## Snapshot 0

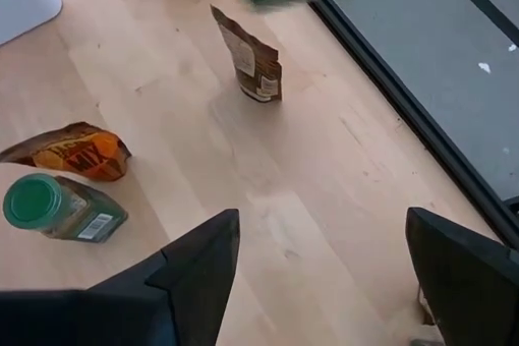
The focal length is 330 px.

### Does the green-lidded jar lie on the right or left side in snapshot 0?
left

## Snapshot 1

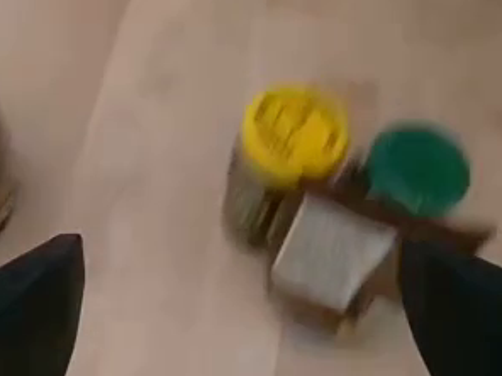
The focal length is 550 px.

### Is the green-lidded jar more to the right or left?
right

